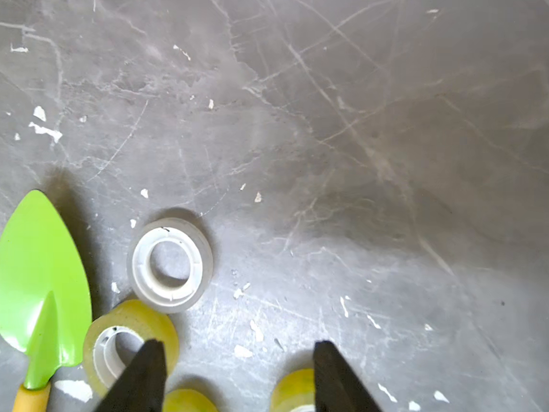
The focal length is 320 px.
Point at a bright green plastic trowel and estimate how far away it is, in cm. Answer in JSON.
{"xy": [38, 290], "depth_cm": 19.9}
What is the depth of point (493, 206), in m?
0.15
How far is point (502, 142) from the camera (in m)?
0.14
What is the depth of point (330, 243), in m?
0.16
